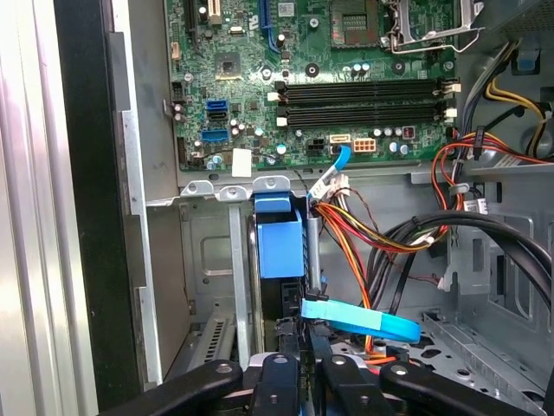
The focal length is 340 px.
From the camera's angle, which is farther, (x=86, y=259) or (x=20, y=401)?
(x=20, y=401)

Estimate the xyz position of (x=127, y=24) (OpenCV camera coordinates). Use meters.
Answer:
(-0.064, -0.080, 0.145)

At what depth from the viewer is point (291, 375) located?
4.12 inches

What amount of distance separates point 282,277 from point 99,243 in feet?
0.281

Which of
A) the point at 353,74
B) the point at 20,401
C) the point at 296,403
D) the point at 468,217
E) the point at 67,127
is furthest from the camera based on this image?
the point at 20,401

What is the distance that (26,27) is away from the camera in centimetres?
30.3

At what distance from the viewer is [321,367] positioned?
0.368ft

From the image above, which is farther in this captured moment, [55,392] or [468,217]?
[55,392]

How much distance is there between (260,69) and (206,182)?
178 millimetres

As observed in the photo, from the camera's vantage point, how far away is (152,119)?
24.1cm

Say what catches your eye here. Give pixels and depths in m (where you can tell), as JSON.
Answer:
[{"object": "small white sticker", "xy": [241, 161], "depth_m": 0.258}, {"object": "small white tag", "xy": [473, 205]}, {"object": "coloured wires", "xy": [373, 234]}, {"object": "green circuit board", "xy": [250, 78], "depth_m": 0.299}]

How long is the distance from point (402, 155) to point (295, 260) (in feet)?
0.620

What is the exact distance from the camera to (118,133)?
0.474ft

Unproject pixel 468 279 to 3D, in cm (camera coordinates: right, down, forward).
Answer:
(15.5, 5.4, 27.4)

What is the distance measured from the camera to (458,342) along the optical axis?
0.862ft

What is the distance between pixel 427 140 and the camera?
0.308 m

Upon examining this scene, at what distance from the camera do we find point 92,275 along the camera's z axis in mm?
146

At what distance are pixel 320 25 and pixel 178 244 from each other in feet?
0.756
